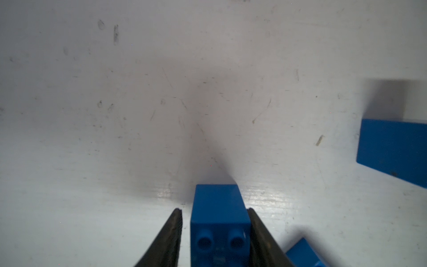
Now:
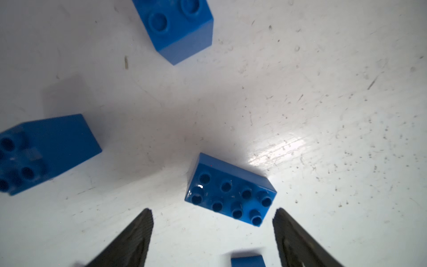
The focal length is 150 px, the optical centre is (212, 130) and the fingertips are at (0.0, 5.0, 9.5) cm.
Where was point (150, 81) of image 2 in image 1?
[328, 165]
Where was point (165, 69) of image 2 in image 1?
[347, 161]
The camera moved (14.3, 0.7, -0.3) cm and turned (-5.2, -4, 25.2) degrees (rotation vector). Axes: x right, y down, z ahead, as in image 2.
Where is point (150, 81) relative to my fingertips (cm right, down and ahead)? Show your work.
In image 1: (328, 165)
Lens distortion: small
Without the rotation = (328, 165) rotated by (5.2, 4, -25.2) degrees = (346, 95)
Parallax in x = 346 − 150 = 196 px
Pixels from centre = 346 − 212 = 134 px
Depth = (focal length × move right − pixels from centre × move ahead) ÷ parallax = (150 × 14.3 − 134 × (-0.3)) ÷ 196 = (2145 − (-40.2)) ÷ 196 = 2185.2 ÷ 196 = 11.1 cm
Right of the camera ≈ -4.6 cm
Down from the camera ≈ -3.4 cm
From the fingertips = (right, down, depth) − fingertips = (-4.6, -3.4, 11.1) − (0.0, 5.0, 9.5) = (-4.6, -8.4, 1.6) cm
Between the fingers? no
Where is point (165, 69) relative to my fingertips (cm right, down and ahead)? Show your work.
In image 1: (347, 161)
Lens distortion: small
Without the rotation = (347, 161) rotated by (5.2, 4, -25.2) degrees = (365, 82)
Parallax in x = 365 − 165 = 200 px
Pixels from centre = 365 − 212 = 153 px
Depth = (focal length × move right − pixels from centre × move ahead) ÷ parallax = (150 × 14.3 − 153 × (-0.3)) ÷ 200 = (2145 − (-45.9)) ÷ 200 = 2190.9 ÷ 200 = 11.0 cm
Right of the camera ≈ -3.4 cm
Down from the camera ≈ -4.2 cm
From the fingertips = (right, down, depth) − fingertips = (-3.4, -4.2, 11.0) − (0.0, 5.0, 9.5) = (-3.4, -9.2, 1.5) cm
Between the fingers? no
